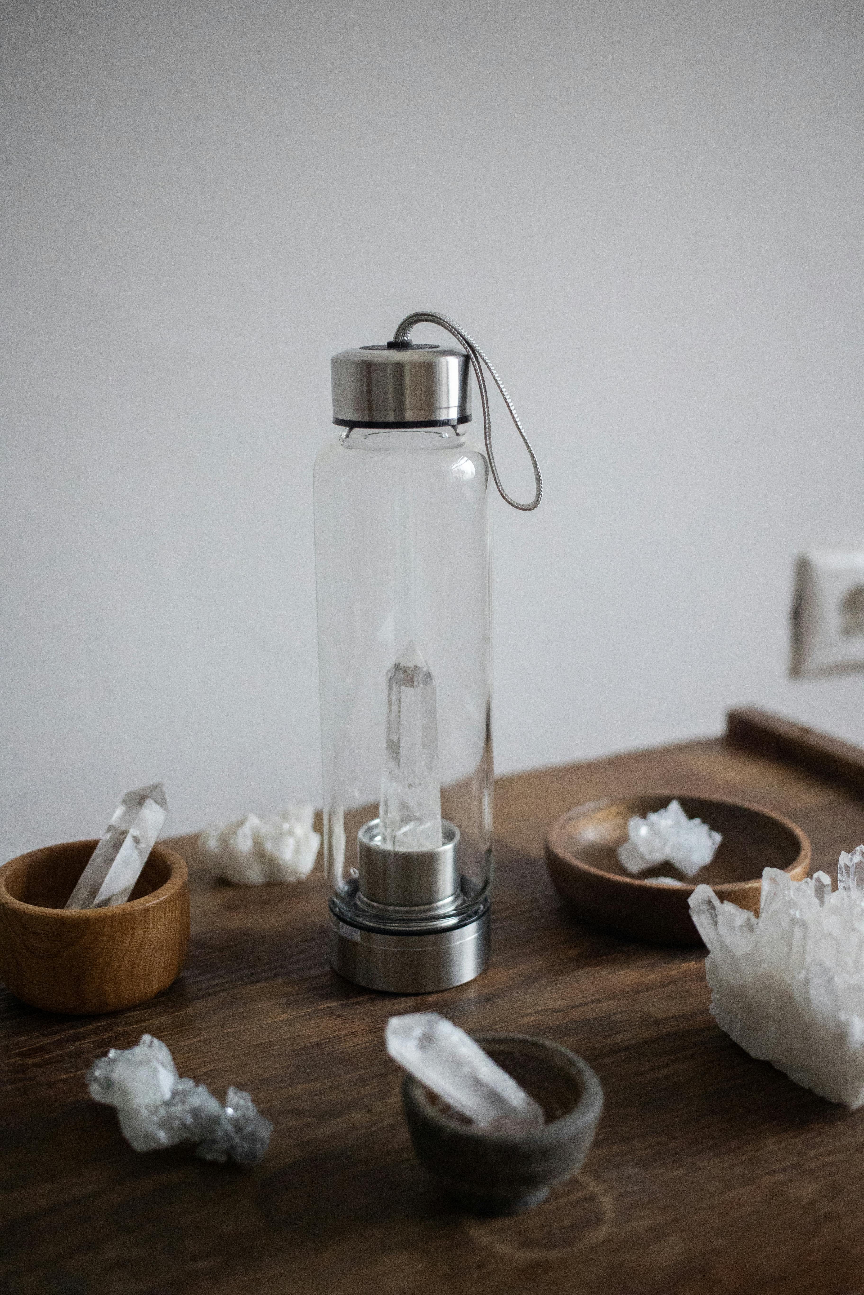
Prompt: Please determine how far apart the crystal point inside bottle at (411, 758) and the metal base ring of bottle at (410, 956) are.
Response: About 7.8 cm.

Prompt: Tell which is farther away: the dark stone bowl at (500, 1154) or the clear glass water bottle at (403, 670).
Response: The clear glass water bottle.

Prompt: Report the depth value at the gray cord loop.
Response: About 69.8 cm.

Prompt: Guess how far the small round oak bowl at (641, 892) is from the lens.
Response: About 73.3 cm.

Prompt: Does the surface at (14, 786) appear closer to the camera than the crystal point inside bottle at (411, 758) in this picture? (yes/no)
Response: No.

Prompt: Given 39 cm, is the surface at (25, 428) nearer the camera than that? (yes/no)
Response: No.

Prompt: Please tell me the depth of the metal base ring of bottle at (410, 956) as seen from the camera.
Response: About 70.4 cm.

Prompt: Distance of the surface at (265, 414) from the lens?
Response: About 86.8 cm.

